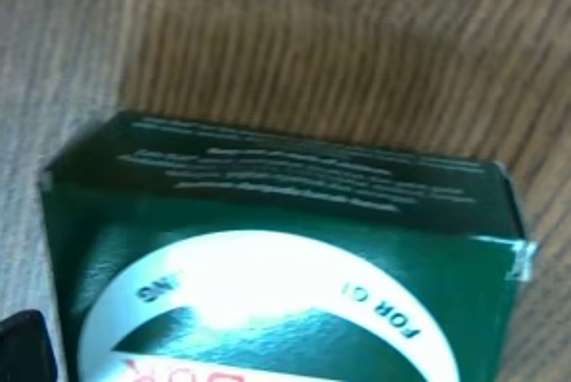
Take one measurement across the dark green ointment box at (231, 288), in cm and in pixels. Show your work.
Physical size ~ 6.3 cm
Edge pixels: (56, 286), (514, 293)
Apparent size = sqrt((514 - 56)**2 + (293 - 286)**2) = 458 px
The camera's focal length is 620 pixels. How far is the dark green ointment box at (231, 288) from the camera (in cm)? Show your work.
Depth = focal length * physical size / apparent size = 620 * 6.3 / 458 = 8.5 cm
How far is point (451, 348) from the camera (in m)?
0.09
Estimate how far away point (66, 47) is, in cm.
10.4
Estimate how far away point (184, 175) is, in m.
0.09
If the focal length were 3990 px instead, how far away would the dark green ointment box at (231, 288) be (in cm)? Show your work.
Depth = focal length * physical size / apparent size = 3990 * 6.3 / 458 = 54.9 cm
